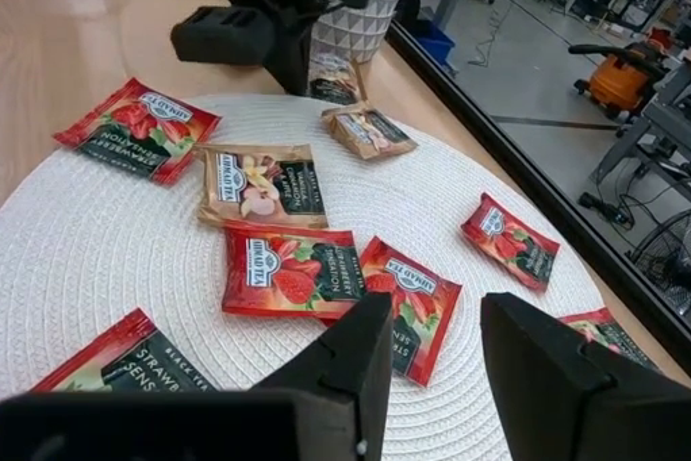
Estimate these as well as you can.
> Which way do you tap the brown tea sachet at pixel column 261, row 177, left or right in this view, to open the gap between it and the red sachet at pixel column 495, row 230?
left
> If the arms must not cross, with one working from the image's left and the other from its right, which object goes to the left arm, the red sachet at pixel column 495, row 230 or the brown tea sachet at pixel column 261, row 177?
the brown tea sachet
